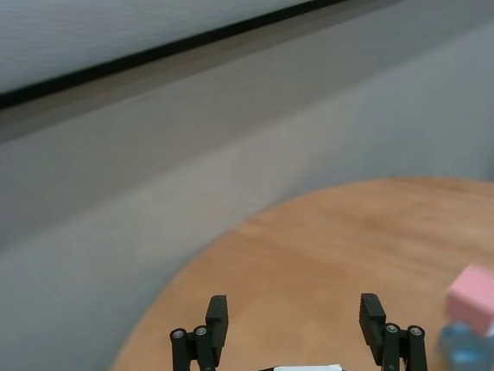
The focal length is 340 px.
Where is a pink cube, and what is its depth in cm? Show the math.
Location: (478, 293)
Edge pixels: (464, 321), (489, 272)
Size in the image = √((489 - 464)² + (321 - 272)²) = 55 px
True size ≈ 3.8 cm
Distance = focal length × true size / size in the image = 340 × 3.8 / 55 = 23.5 cm
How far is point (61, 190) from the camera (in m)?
0.332
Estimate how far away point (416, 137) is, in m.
0.700
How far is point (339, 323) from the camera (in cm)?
32.9
